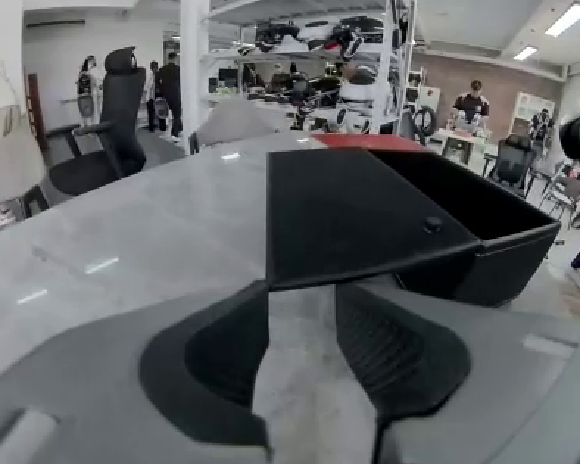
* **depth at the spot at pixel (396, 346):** 7.9 cm
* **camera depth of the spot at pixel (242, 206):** 32.1 cm
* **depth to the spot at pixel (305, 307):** 19.3 cm
